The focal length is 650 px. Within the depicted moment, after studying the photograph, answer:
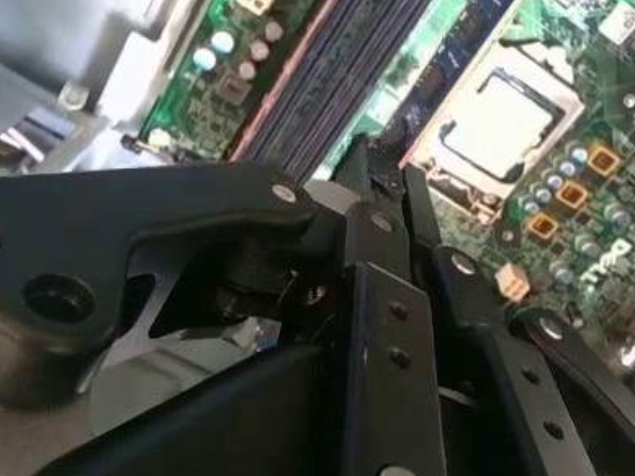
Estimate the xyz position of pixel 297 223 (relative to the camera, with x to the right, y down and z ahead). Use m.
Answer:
(-0.003, -0.003, 0.109)

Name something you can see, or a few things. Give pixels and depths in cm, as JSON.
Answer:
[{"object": "processor socket", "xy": [498, 121], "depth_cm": 24.9}]

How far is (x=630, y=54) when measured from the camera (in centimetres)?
23.7

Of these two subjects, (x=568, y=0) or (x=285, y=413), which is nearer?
(x=285, y=413)

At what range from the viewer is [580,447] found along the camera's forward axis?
8.2 centimetres

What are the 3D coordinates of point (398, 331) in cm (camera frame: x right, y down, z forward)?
(1.1, 1.3, 8.9)

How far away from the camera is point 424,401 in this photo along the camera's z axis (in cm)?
7.8

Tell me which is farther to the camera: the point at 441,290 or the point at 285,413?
the point at 441,290

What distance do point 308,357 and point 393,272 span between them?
0.026 m

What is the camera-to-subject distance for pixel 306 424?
76mm

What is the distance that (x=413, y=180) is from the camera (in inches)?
5.97

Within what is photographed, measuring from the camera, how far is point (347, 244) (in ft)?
0.356

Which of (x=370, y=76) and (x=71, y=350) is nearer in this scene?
(x=71, y=350)

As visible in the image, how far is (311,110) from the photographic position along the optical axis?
0.251m

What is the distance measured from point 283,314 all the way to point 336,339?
2.5cm

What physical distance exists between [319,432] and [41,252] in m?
0.038

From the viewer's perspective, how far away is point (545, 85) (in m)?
0.240

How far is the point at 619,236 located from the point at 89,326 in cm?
26.1
